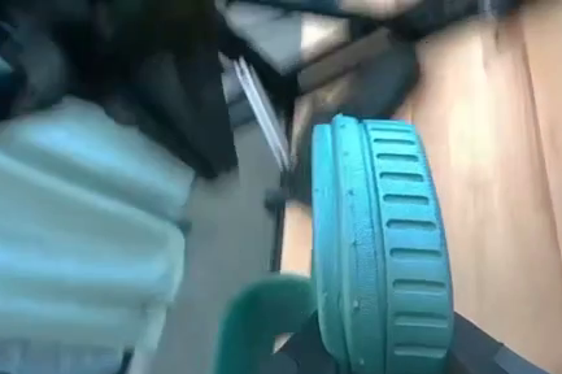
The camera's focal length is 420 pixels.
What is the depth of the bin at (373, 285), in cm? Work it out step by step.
Actual size: about 2.5 cm
Edge pixels: (315, 291), (449, 278)
Apparent size = sqrt((449 - 315)^2 + (291 - 278)^2) = 135 px
Distance from the camera = focal length * actual size / apparent size = 420 * 2.5 / 135 = 7.8 cm
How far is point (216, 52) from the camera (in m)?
0.189
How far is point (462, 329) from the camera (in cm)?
8.3
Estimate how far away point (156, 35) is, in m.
0.165
